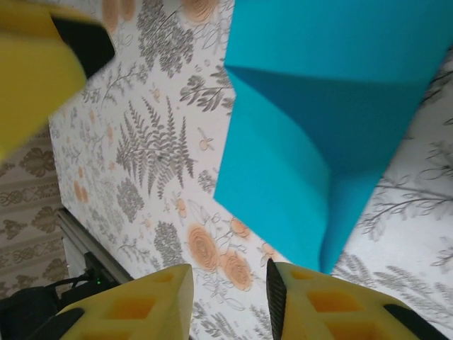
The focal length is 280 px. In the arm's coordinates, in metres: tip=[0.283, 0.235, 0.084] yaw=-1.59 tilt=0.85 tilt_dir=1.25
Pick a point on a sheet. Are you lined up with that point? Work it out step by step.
Sheet: pixel (139, 138)
Spot straight below the gripper: (333, 217)
Error right in the picture ≈ -0.210 m
Error up in the picture ≈ 0.028 m
Picture right, in the arm's axes = (cos(yaw), sin(yaw)) = (cos(-1.59), sin(-1.59)) = (-0.019, -1.000)
Picture up, in the arm's axes = (-sin(yaw), cos(yaw)) = (1.000, -0.019)
Move = error right * picture right + error up * picture up = -0.210 * (-0.019, -1.000) + 0.028 * (1.000, -0.019) = (0.032, 0.209) m
Target = tip + move = (0.283, 0.235) + (0.032, 0.209) = (0.315, 0.444) m
Distance to move = sqrt(0.032^2 + 0.209^2) = 0.211 m
Lined up (within 0.02 m)? 0.211 >= 0.02, so no
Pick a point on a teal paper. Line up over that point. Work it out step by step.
Teal paper: pixel (330, 76)
Spot straight below the gripper: (333, 217)
Error right in the picture ≈ -0.005 m
Error up in the picture ≈ 0.070 m
Picture right, in the arm's axes = (cos(yaw), sin(yaw)) = (cos(-1.59), sin(-1.59)) = (-0.019, -1.000)
Picture up, in the arm's axes = (-sin(yaw), cos(yaw)) = (1.000, -0.019)
Move = error right * picture right + error up * picture up = -0.005 * (-0.019, -1.000) + 0.070 * (1.000, -0.019) = (0.070, 0.004) m
Target = tip + move = (0.283, 0.235) + (0.070, 0.004) = (0.353, 0.239) m
Distance to move = sqrt(0.070^2 + 0.004^2) = 0.070 m
Lined up already (within 0.02 m)? 0.070 >= 0.02, so no
